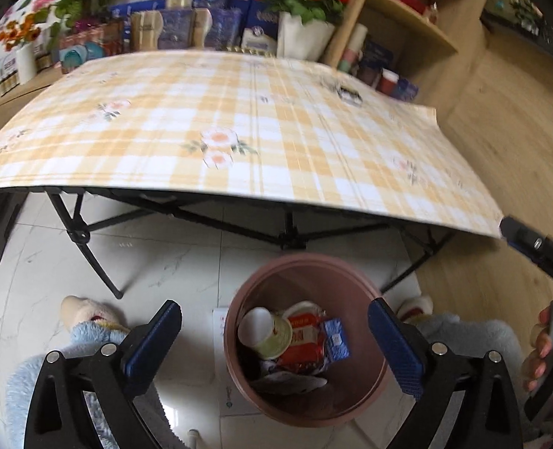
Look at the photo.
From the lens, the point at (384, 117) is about 45.1 centimetres away.
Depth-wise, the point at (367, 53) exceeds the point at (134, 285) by 18.1 centimetres.
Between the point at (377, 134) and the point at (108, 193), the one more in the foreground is the point at (108, 193).
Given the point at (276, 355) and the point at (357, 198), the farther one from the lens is the point at (276, 355).
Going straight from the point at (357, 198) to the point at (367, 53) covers 92.7 centimetres.
